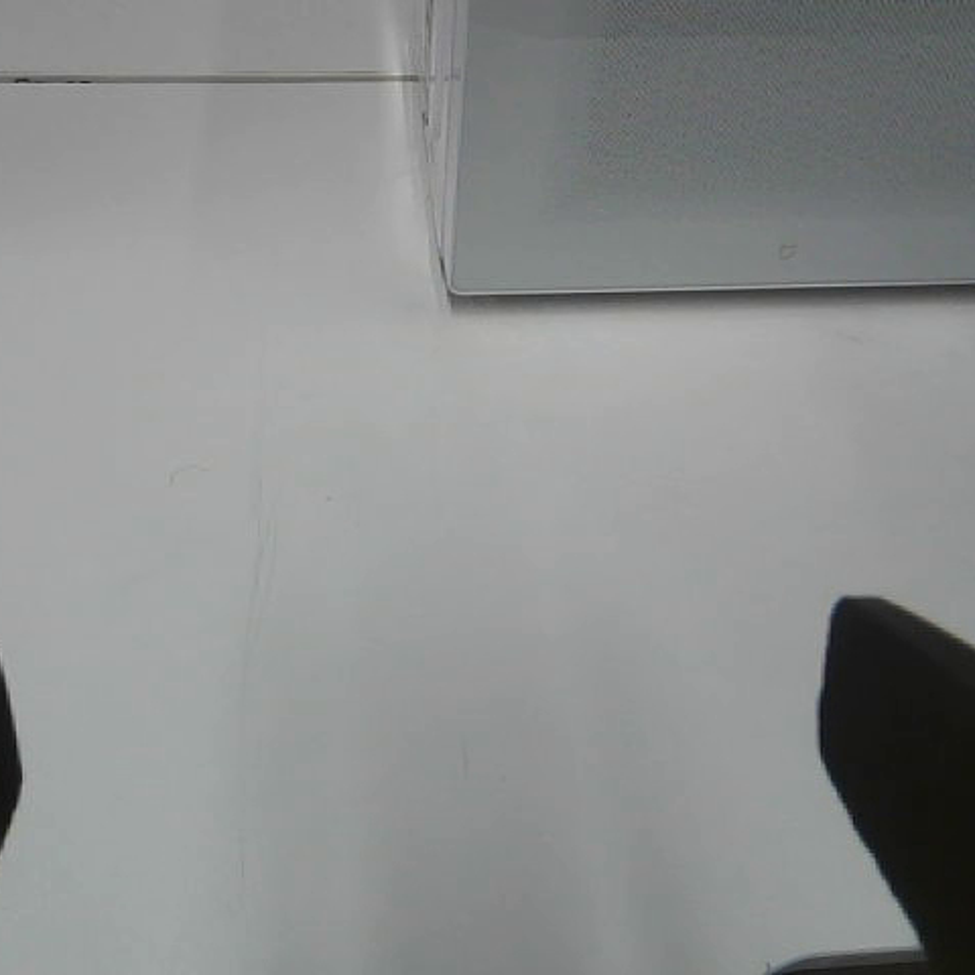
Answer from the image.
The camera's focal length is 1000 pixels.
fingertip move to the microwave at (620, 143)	Right by 100 mm; up by 36 mm; forward by 394 mm
